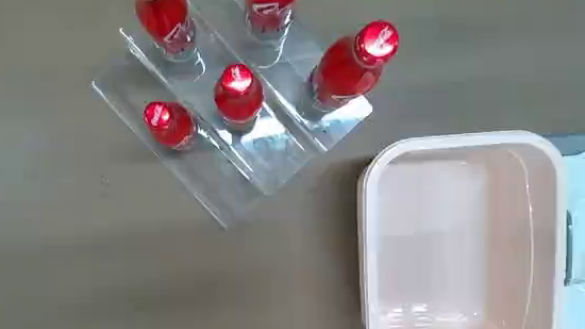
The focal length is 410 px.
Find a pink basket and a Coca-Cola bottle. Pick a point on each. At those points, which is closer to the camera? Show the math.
Pink basket: pixel (549, 272), depth ~ 52.1 cm
Coca-Cola bottle: pixel (239, 96), depth ~ 35.7 cm
Comparison: 35.7 < 52.1
Answer: Coca-Cola bottle
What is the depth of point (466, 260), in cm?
64.1
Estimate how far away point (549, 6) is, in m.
0.587
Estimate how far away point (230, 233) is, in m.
0.643
